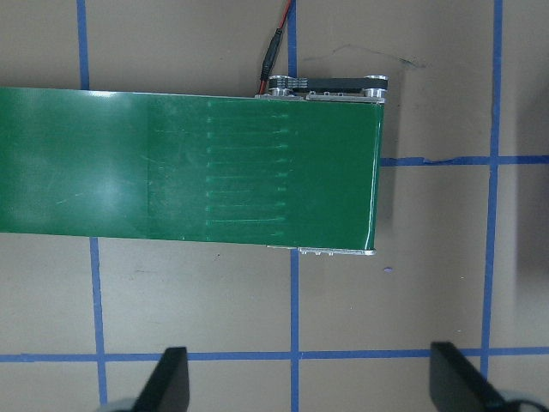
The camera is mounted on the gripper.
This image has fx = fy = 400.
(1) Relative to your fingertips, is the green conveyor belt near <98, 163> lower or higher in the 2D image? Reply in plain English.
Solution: The green conveyor belt near <98, 163> is higher in the 2D image.
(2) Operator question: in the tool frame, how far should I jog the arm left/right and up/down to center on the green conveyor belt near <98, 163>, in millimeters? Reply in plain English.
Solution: The alignment correction needed for the green conveyor belt near <98, 163> in the end effector's frame is 194 mm left and 79 mm up.
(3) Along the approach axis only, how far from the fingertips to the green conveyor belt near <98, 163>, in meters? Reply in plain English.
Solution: The forward distance from the fingertips along the approach axis to the green conveyor belt near <98, 163> is 0.251 m.
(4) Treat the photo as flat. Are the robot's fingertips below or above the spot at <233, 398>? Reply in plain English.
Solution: In the photo, the robot's fingertips are above the spot at <233, 398>.
